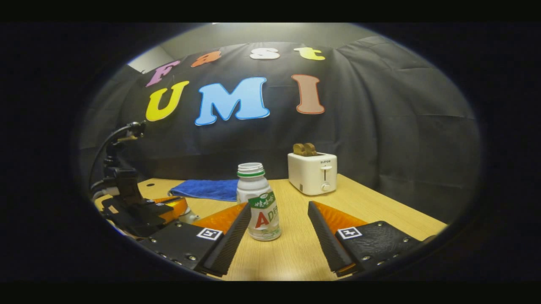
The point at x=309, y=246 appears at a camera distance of 171 mm.
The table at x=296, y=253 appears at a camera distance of 159 mm.
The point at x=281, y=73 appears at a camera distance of 478 mm.
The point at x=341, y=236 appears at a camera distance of 61 mm.
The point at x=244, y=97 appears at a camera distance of 506 mm.
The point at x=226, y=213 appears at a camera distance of 113 mm.
